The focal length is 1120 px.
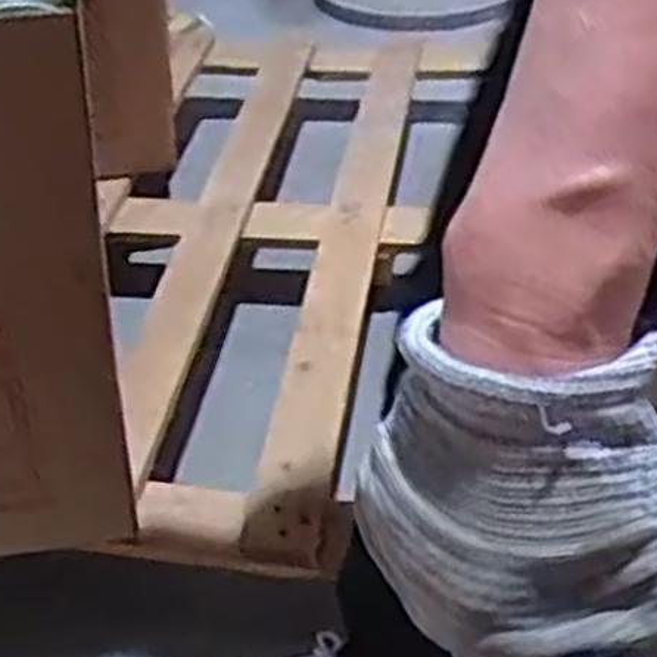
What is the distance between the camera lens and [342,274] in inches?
50.59

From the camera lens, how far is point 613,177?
0.926 feet

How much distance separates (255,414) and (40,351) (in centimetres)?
52.8

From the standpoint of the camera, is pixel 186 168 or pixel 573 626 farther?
pixel 186 168

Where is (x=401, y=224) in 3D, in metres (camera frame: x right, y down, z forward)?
(0.085, -0.122, 1.350)

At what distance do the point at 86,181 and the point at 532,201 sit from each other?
1.625 ft

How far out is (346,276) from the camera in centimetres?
129.7

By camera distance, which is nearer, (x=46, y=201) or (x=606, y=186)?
(x=606, y=186)

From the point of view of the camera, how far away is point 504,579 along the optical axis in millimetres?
302

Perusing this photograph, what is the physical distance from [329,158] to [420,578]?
1.39 metres

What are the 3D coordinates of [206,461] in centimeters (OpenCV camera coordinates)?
(-14.2, 15.6, 128.7)

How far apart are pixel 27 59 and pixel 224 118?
1062 millimetres

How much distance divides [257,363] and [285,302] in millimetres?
88

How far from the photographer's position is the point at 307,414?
104.9 cm

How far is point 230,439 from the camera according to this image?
1.30 metres

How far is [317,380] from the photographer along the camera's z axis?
1.10 m

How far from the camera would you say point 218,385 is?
4.282 feet

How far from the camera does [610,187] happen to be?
0.28m

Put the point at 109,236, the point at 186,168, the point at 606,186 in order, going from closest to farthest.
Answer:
the point at 606,186 < the point at 109,236 < the point at 186,168

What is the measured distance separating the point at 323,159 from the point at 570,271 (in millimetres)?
1399

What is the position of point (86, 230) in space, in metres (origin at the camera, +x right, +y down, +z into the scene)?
(-0.166, -0.067, 0.758)

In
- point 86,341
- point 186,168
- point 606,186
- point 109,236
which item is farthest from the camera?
point 186,168

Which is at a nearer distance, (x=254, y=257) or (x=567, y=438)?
(x=567, y=438)
